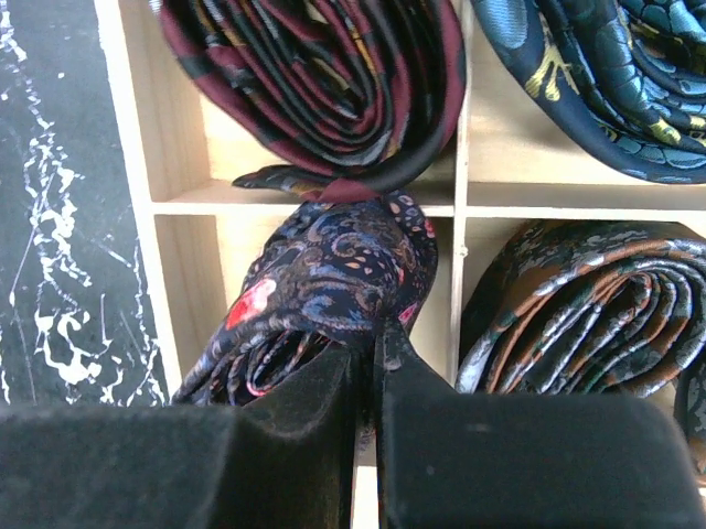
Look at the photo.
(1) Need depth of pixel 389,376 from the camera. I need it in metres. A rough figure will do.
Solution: 0.09 metres
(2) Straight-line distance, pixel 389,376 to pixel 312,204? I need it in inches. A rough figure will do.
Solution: 3 inches
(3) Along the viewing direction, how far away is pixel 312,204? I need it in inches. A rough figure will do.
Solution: 6 inches
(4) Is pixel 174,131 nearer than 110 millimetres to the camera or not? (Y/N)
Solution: N
